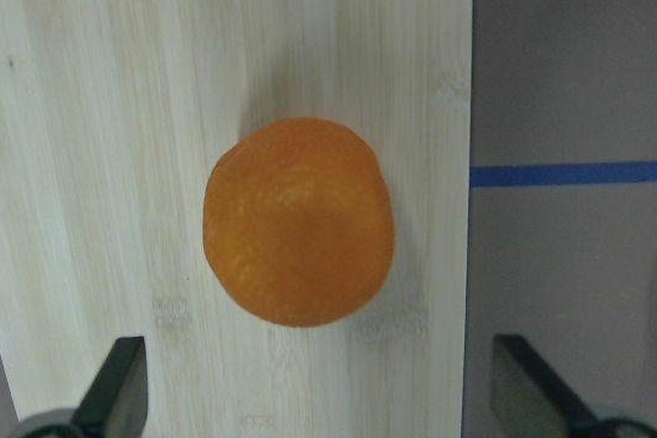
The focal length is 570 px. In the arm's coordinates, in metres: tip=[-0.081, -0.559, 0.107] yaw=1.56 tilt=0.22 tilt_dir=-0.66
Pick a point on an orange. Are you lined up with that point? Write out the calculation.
Orange: at (300, 222)
Spot straight below the gripper: (319, 298)
Gap right in the image ≈ -0.006 m
Gap up in the image ≈ 0.026 m
Image right, in the arm's axes = (cos(yaw), sin(yaw)) = (cos(1.56), sin(1.56)) = (0.011, 1.000)
Image up, in the arm's axes = (-sin(yaw), cos(yaw)) = (-1.000, 0.011)
Move = gap right * image right + gap up * image up = -0.006 * (0.011, 1.000) + 0.026 * (-1.000, 0.011) = (-0.026, -0.006) m
New position = tip + move = (-0.081, -0.559) + (-0.026, -0.006) = (-0.107, -0.565) m
Length of the move = sqrt((-0.026)^2 + (-0.006)^2) = 0.027 m
Lined up (within 0.02 m)? 0.027 >= 0.02, so no
